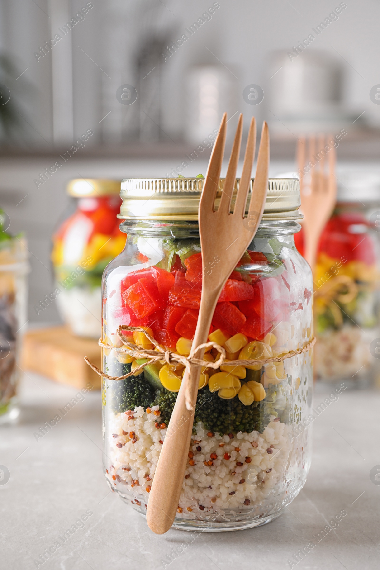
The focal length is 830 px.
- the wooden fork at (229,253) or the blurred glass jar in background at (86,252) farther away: the blurred glass jar in background
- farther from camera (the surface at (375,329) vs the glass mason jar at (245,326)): the surface at (375,329)
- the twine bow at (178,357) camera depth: 13 inches
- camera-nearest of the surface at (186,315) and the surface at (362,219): the surface at (186,315)
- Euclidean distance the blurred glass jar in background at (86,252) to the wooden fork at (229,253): 10 inches
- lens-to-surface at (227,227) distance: 13 inches
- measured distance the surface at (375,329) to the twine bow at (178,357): 9 inches
